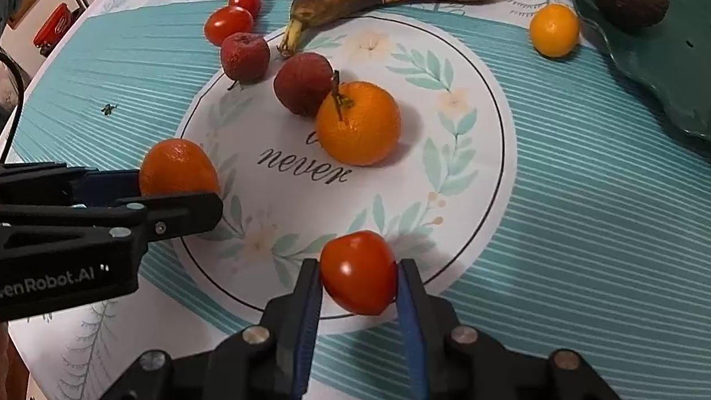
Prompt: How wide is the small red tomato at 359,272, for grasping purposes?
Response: 2.5 cm

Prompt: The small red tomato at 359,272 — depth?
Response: 10.7 cm

